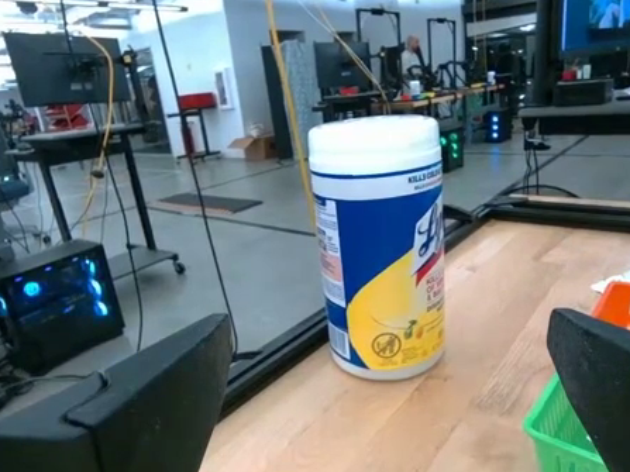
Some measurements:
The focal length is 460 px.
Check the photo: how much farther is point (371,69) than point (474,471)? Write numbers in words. Fourteen feet
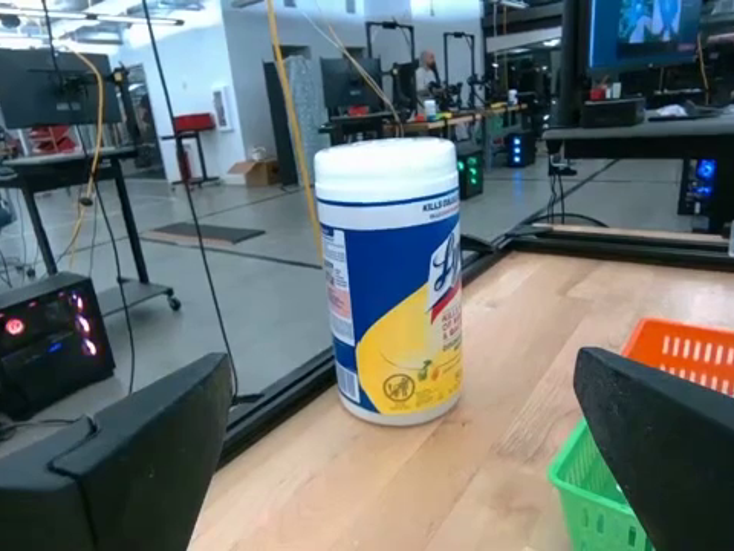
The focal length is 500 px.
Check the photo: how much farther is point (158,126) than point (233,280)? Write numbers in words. Six feet
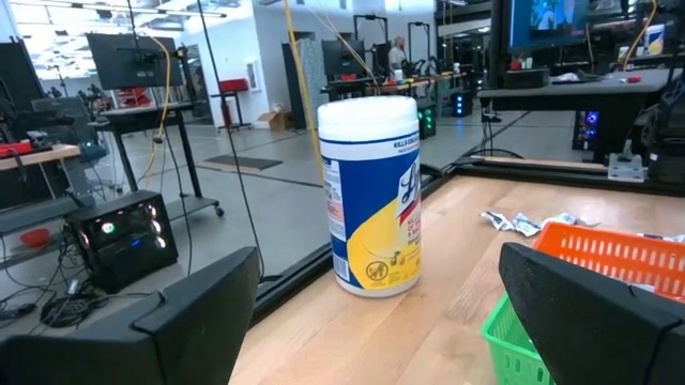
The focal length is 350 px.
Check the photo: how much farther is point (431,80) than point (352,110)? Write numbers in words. Thirteen feet
